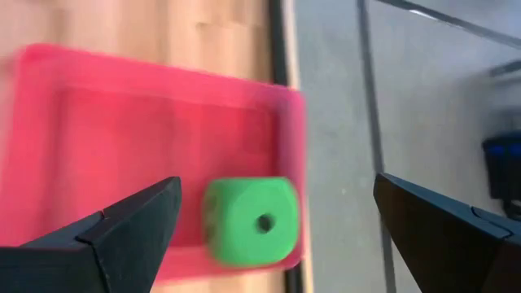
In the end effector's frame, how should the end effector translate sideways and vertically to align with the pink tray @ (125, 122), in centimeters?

The sideways and vertical offset from the gripper's axis to the pink tray @ (125, 122) is 15.3 centimeters to the left and 2.1 centimeters down.

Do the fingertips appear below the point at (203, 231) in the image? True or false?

False.

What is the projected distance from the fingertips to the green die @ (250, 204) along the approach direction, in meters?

Along the gripper's pointing direction, the green die @ (250, 204) lies ahead of the fingertips by 0.111 meters.

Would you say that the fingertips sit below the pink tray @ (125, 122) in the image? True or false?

True.

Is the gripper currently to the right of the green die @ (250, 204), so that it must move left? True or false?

True.

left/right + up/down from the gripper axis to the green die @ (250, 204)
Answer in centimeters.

To center the green die @ (250, 204) on the tool axis, the gripper moves 1.9 centimeters to the left and 7.9 centimeters down.

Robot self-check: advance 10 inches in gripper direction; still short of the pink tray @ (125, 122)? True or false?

False.

